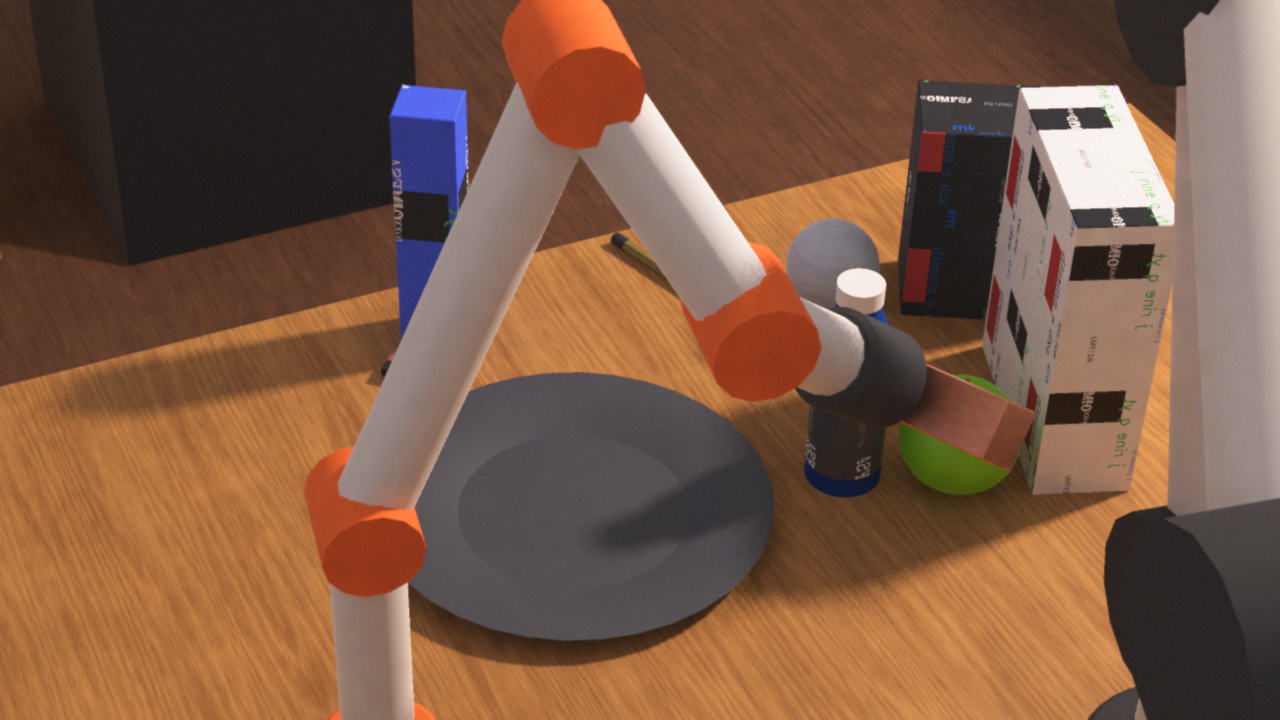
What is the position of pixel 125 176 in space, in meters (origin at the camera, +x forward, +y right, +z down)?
(3.034, -0.674, -0.240)

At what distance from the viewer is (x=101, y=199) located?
3192 millimetres

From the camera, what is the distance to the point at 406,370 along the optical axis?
1.120 metres

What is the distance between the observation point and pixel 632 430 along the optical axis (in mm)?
1540

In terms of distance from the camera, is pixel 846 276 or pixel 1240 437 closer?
pixel 1240 437

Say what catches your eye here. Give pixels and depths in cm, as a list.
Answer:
- ball (828, 258): 161.6 cm
- box (425, 182): 152.7 cm

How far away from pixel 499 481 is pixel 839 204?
1.353 ft

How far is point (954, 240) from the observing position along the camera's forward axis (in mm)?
1617

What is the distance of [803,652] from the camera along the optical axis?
139.2 cm

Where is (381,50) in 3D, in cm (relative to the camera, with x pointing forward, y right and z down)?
(309.4, -34.5, -41.3)

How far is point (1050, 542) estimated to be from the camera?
147.4 centimetres

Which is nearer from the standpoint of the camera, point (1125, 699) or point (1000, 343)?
point (1125, 699)

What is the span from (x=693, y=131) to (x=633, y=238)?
1712 millimetres

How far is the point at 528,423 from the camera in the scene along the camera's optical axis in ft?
5.060

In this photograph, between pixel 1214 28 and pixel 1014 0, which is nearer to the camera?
pixel 1214 28

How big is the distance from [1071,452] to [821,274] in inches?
9.11

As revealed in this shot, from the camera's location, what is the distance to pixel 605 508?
1483mm

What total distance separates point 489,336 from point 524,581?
34.8cm
